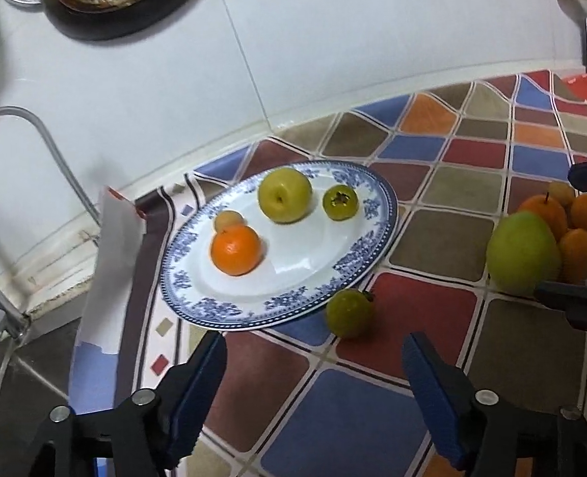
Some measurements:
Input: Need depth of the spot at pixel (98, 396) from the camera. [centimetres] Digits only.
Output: 20
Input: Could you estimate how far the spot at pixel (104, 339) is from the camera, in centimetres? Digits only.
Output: 25
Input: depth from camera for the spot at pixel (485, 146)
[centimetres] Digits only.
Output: 30
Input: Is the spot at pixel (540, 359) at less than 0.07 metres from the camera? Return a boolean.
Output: False
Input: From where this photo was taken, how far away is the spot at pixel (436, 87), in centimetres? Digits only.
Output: 38
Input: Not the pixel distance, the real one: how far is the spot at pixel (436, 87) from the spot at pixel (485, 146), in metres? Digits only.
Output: 0.14
